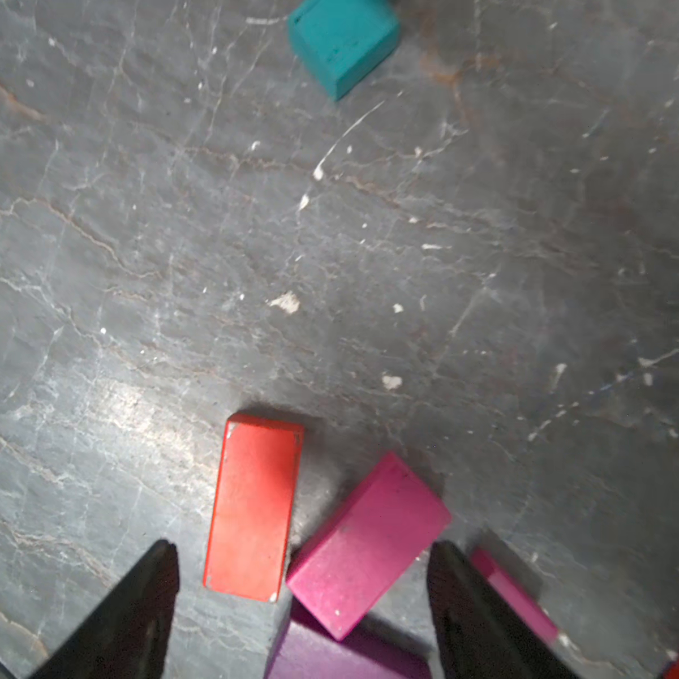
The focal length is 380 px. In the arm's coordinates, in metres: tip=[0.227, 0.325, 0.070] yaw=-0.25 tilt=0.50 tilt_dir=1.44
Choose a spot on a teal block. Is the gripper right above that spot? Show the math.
Teal block: pixel (345, 34)
Going straight down, the gripper lands at: (320, 480)
Offset right in the picture ≈ 0.009 m
Offset up in the picture ≈ 0.153 m
Picture right, in the arm's axes = (cos(yaw), sin(yaw)) = (cos(-0.25), sin(-0.25)) = (0.969, -0.247)
Picture up, in the arm's axes = (-sin(yaw), cos(yaw)) = (0.247, 0.969)
Move = offset right * picture right + offset up * picture up = 0.009 * (0.969, -0.247) + 0.153 * (0.247, 0.969) = (0.047, 0.146) m
Target = tip + move = (0.227, 0.325) + (0.047, 0.146) = (0.274, 0.471) m
Length of the move = sqrt(0.047^2 + 0.146^2) = 0.153 m
Lined up (within 0.02 m)? 0.153 >= 0.02, so no
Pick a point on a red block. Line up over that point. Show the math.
Red block: pixel (262, 444)
Going straight down, the gripper lands at: (320, 480)
Offset right in the picture ≈ -0.021 m
Offset up in the picture ≈ 0.016 m
Picture right, in the arm's axes = (cos(yaw), sin(yaw)) = (cos(-0.25), sin(-0.25)) = (0.969, -0.247)
Picture up, in the arm's axes = (-sin(yaw), cos(yaw)) = (0.247, 0.969)
Move = offset right * picture right + offset up * picture up = -0.021 * (0.969, -0.247) + 0.016 * (0.247, 0.969) = (-0.016, 0.021) m
Target = tip + move = (0.227, 0.325) + (-0.016, 0.021) = (0.211, 0.346) m
Length of the move = sqrt((-0.016)^2 + 0.021^2) = 0.026 m
Lined up to begin with (within 0.02 m)? 0.026 >= 0.02, so no
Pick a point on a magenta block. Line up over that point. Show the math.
Magenta block: pixel (394, 517)
Going straight down, the gripper lands at: (320, 480)
Offset right in the picture ≈ 0.028 m
Offset up in the picture ≈ -0.007 m
Picture right, in the arm's axes = (cos(yaw), sin(yaw)) = (cos(-0.25), sin(-0.25)) = (0.969, -0.247)
Picture up, in the arm's axes = (-sin(yaw), cos(yaw)) = (0.247, 0.969)
Move = offset right * picture right + offset up * picture up = 0.028 * (0.969, -0.247) + (-0.007) * (0.247, 0.969) = (0.025, -0.014) m
Target = tip + move = (0.227, 0.325) + (0.025, -0.014) = (0.252, 0.311) m
Length of the move = sqrt(0.025^2 + (-0.014)^2) = 0.029 m
Lined up to begin with (within 0.02 m)? 0.029 >= 0.02, so no
